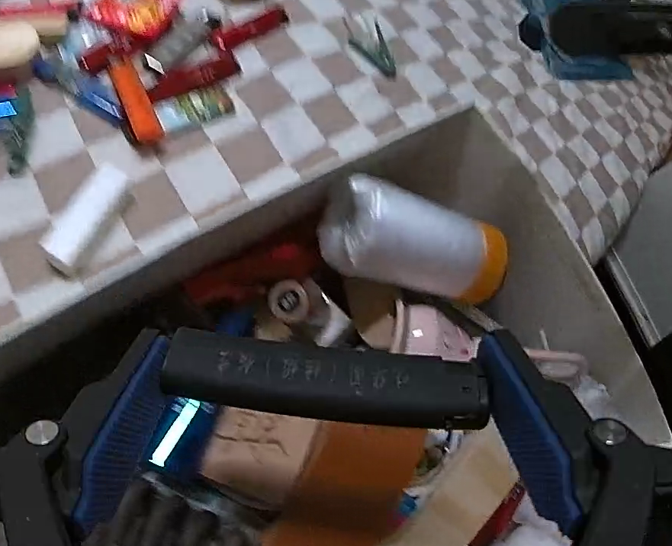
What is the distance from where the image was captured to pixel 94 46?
0.280 meters

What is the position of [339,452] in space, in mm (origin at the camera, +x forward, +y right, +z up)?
(194, 2, -79)

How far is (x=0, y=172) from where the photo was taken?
234 millimetres

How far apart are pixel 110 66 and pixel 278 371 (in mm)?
279

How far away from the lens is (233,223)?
168mm

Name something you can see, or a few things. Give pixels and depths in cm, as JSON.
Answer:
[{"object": "cream open container", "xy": [555, 240], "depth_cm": 24.8}, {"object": "long black plastic bar", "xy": [323, 386], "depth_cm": 10.5}]

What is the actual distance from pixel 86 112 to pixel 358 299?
0.716 feet

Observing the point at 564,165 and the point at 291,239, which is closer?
the point at 291,239

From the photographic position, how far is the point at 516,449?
0.092 m

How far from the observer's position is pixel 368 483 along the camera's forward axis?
19.3 centimetres

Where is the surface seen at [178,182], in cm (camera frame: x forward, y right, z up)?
(28.0, -10.0, 5.5)

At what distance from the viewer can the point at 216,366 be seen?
107mm

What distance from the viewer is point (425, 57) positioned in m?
0.421

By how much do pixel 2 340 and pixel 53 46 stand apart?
0.878 ft

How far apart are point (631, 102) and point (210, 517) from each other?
713mm

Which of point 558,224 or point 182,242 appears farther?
point 558,224

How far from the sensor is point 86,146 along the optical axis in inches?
10.39

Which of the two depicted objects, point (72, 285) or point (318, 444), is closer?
point (318, 444)
